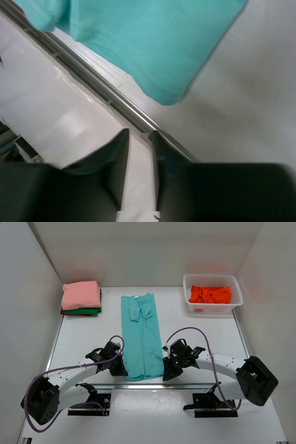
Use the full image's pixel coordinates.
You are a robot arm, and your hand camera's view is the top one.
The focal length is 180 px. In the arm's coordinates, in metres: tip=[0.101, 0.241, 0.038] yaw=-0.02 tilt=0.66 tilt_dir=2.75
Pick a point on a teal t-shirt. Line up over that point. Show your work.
Teal t-shirt: pixel (157, 42)
Spot straight below the gripper: (158, 116)
Error right in the picture ≈ 0.003 m
Error up in the picture ≈ 0.070 m
Picture right, in the arm's axes = (cos(yaw), sin(yaw)) = (cos(-0.02), sin(-0.02)) = (1.000, -0.020)
Picture up, in the arm's axes = (-sin(yaw), cos(yaw)) = (0.020, 1.000)
Move = error right · picture right + error up · picture up = 0.003 · (1.000, -0.020) + 0.070 · (0.020, 1.000) = (0.004, 0.070) m
Goal = tip + move = (0.101, 0.241) + (0.004, 0.070) = (0.105, 0.311) m
Length of the move = √(0.004² + 0.070²) = 0.070 m
Already lined up (within 0.02 m)? 0.070 ≥ 0.02, so no
